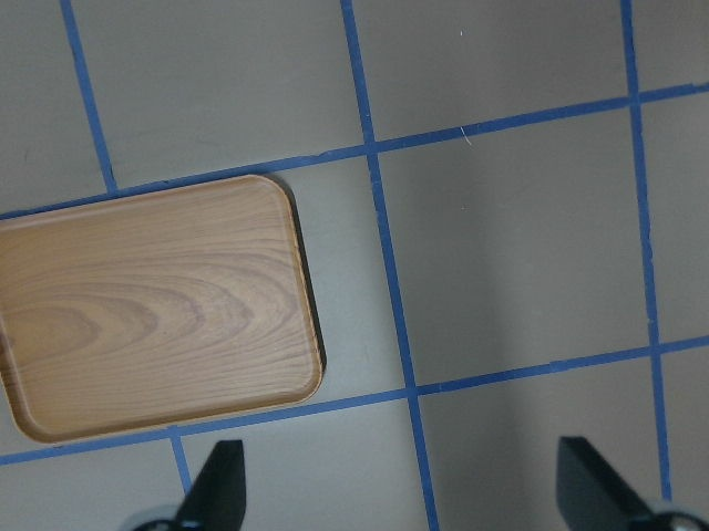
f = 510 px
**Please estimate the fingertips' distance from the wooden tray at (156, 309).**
About 39.2 centimeters.

